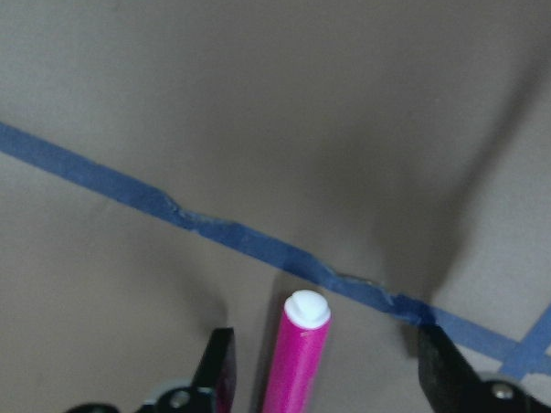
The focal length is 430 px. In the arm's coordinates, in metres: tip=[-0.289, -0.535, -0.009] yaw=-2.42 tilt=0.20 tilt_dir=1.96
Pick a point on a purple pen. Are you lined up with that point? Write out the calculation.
Purple pen: pixel (305, 321)
Where the gripper would land: (325, 346)
Gap right in the image: about -0.006 m
Gap up in the image: about 0.024 m
Image right, in the arm's axes = (cos(yaw), sin(yaw)) = (cos(-2.42), sin(-2.42)) = (-0.751, -0.661)
Image up, in the arm's axes = (-sin(yaw), cos(yaw)) = (0.661, -0.751)
Move = gap right * image right + gap up * image up = -0.006 * (-0.751, -0.661) + 0.024 * (0.661, -0.751) = (0.020, -0.014) m
New position = tip + move = (-0.289, -0.535) + (0.020, -0.014) = (-0.269, -0.549) m
Distance to move = sqrt(0.020^2 + (-0.014)^2) = 0.024 m
Lined up (within 0.02 m)? 0.024 >= 0.02, so no
